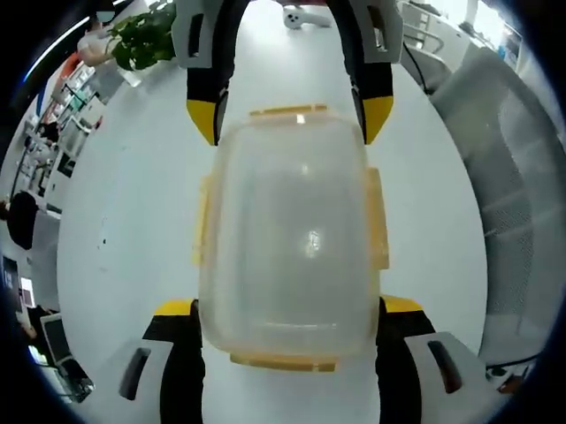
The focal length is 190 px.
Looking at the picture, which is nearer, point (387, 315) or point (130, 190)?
point (387, 315)

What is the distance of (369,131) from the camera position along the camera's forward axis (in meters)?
0.111

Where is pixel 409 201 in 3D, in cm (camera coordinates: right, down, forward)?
(12.8, -1.2, 16.8)

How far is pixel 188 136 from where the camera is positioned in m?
0.239

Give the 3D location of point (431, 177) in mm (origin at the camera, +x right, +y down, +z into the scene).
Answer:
(168, -42, 171)

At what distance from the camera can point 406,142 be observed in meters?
0.187

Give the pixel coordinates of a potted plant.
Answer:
(141, 40)

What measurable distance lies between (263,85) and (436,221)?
30.8 centimetres

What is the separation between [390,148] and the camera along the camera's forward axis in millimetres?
188

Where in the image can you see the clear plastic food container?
(290,239)

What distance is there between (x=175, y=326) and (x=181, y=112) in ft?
1.113

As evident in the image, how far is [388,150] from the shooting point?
0.187 meters

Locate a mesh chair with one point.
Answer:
(513, 177)

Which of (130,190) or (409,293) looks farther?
(130,190)

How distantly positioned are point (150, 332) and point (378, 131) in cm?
17.8

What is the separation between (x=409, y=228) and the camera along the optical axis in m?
0.160

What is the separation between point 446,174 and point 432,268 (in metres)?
0.118

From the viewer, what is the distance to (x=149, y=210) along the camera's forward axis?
8.38 inches

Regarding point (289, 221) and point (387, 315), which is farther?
point (289, 221)

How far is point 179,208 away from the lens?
0.204 m
